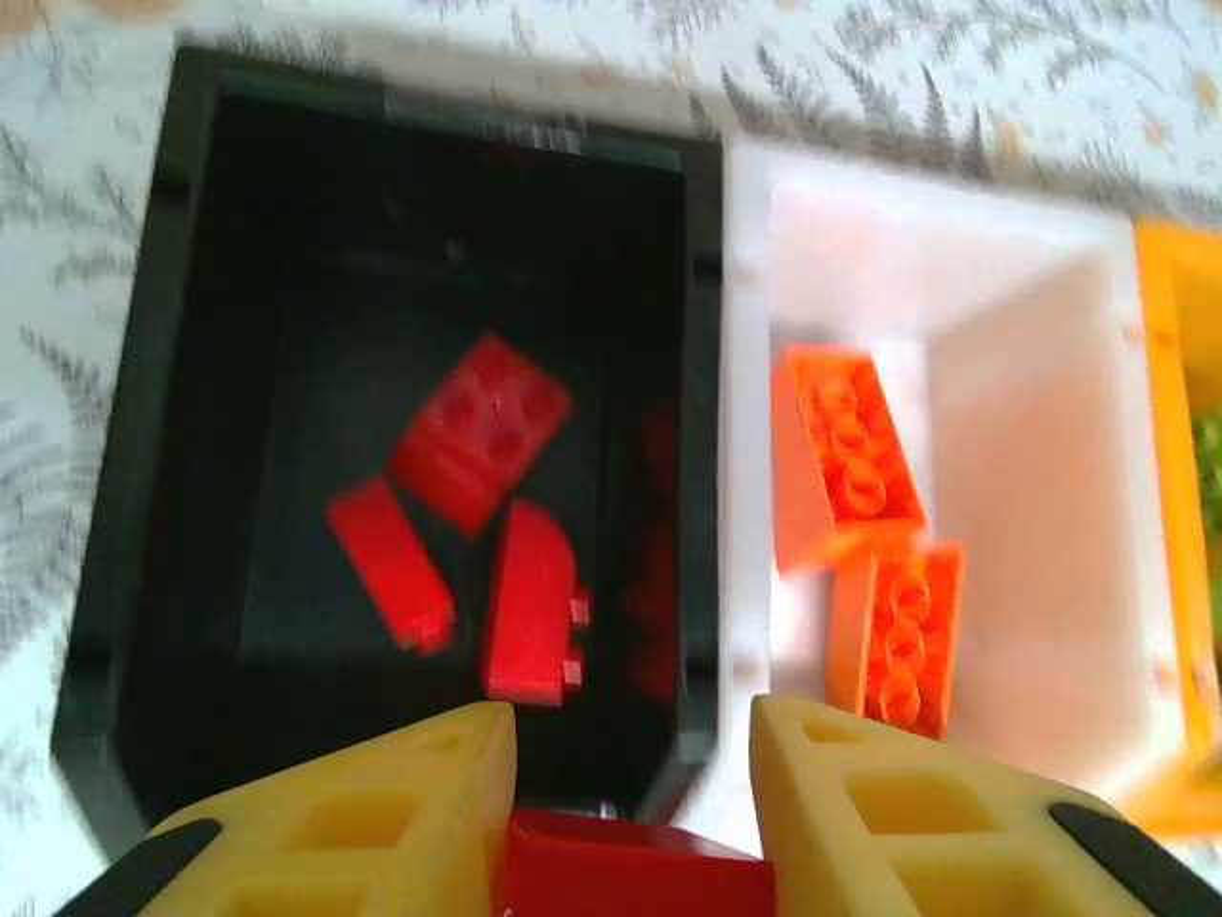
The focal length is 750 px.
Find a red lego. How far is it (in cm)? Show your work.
Location: (499, 409)
Edge pixels: (425, 503), (532, 363)
Apparent span = sqrt((532 - 425)**2 + (503 - 363)**2) = 176 px
True span ~ 5.0 cm
Depth = focal length * true span / apparent span = 750 * 5.0 / 176 = 21.3 cm
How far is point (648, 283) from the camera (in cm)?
19.8
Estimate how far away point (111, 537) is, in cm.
13.3
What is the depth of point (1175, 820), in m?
0.217
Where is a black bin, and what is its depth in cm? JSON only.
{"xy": [346, 228], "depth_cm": 20.6}
